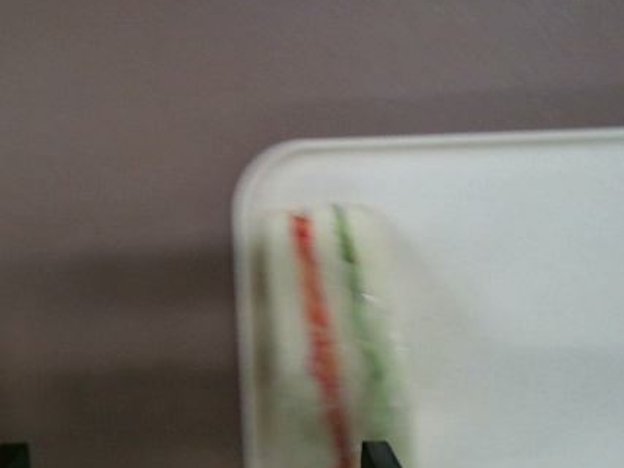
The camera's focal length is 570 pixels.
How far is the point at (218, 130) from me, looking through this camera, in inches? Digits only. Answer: 10.9
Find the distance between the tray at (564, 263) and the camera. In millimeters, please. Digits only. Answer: 275
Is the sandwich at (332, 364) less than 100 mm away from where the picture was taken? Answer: no
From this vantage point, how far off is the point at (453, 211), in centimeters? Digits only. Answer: 27.3
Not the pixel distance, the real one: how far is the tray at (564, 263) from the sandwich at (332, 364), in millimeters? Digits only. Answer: 120
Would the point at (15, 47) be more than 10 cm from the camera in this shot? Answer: yes
